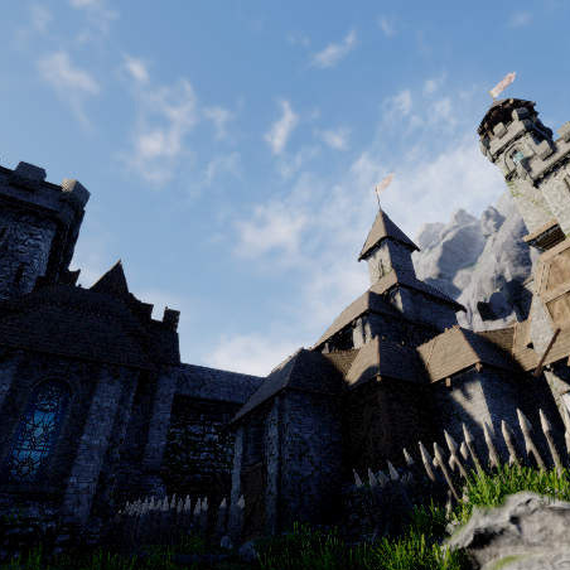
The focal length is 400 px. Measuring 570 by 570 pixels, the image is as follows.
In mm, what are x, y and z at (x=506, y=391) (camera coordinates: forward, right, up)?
(17211, 9929, -4734)

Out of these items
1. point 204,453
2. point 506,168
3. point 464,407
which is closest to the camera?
point 464,407

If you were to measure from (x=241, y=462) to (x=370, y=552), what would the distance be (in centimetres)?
1203

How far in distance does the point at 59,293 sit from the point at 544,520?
23973 millimetres

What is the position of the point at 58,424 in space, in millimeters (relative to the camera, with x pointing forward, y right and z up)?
(17284, -8652, -5367)

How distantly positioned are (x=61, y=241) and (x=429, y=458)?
27.3 m

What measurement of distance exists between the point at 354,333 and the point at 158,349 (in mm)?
12501

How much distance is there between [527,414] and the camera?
56.3 feet

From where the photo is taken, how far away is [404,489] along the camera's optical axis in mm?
11005

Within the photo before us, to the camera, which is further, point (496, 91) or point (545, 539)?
point (496, 91)

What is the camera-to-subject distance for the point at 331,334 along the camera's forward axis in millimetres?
27886

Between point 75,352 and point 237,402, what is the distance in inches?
697

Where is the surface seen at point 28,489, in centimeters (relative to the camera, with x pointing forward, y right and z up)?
(1566, -875, -706)

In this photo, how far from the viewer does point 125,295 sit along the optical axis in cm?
3738

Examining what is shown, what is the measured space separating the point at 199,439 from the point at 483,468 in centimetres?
2552

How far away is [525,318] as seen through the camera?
1198 inches

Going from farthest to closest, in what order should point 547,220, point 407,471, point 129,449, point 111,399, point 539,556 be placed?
point 547,220 > point 129,449 > point 111,399 > point 407,471 > point 539,556

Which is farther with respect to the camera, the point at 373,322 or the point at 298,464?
the point at 373,322

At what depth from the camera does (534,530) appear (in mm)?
6436

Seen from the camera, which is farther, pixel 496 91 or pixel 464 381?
pixel 496 91

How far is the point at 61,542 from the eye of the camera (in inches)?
598

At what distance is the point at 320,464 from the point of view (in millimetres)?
18051

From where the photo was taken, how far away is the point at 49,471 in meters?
16.3
